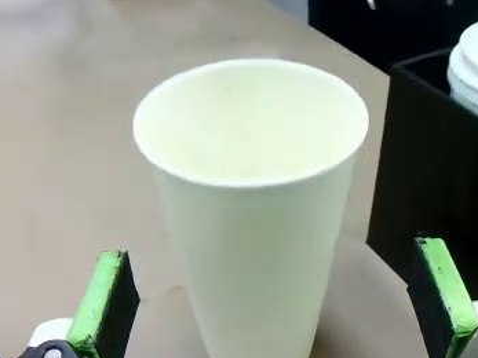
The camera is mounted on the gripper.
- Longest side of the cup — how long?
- 13.0 cm end to end.
